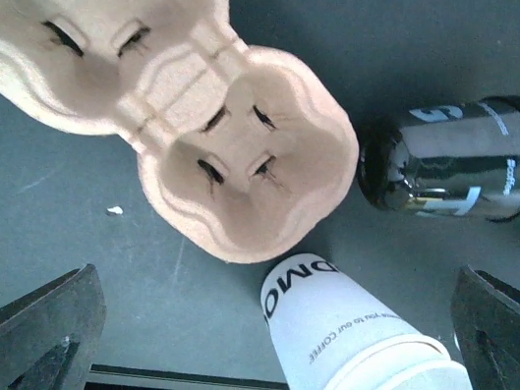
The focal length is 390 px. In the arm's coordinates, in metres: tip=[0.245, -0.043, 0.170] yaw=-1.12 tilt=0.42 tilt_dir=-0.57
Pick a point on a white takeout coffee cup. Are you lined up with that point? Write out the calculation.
White takeout coffee cup: at (353, 331)
Going straight down, the gripper lands at: (194, 162)
Gap right in the picture ≈ 0.063 m
Gap up in the picture ≈ -0.075 m
Picture right, in the arm's axes = (cos(yaw), sin(yaw)) = (cos(-1.12), sin(-1.12)) = (0.436, -0.900)
Picture up, in the arm's axes = (-sin(yaw), cos(yaw)) = (0.900, 0.436)
Move = gap right × picture right + gap up × picture up = 0.063 × (0.436, -0.900) + (-0.075) × (0.900, 0.436) = (-0.040, -0.089) m
Target = tip + move = (0.245, -0.043) + (-0.040, -0.089) = (0.205, -0.132) m
Distance to move = √((-0.040)² + (-0.089)²) = 0.098 m
Lined up (within 0.02 m)? 0.098 ≥ 0.02, so no
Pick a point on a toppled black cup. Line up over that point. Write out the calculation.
Toppled black cup: at (461, 159)
Going straight down, the gripper lands at: (194, 162)
Gap right in the picture ≈ 0.147 m
Gap up in the picture ≈ 0.000 m
Picture right, in the arm's axes = (cos(yaw), sin(yaw)) = (cos(-1.12), sin(-1.12)) = (0.436, -0.900)
Picture up, in the arm's axes = (-sin(yaw), cos(yaw)) = (0.900, 0.436)
Move = gap right × picture right + gap up × picture up = 0.147 × (0.436, -0.900) + 0.000 × (0.900, 0.436) = (0.064, -0.132) m
Target = tip + move = (0.245, -0.043) + (0.064, -0.132) = (0.309, -0.175) m
Distance to move = √(0.064² + (-0.132)²) = 0.147 m
Lined up before moving (within 0.02 m)? 0.147 ≥ 0.02, so no
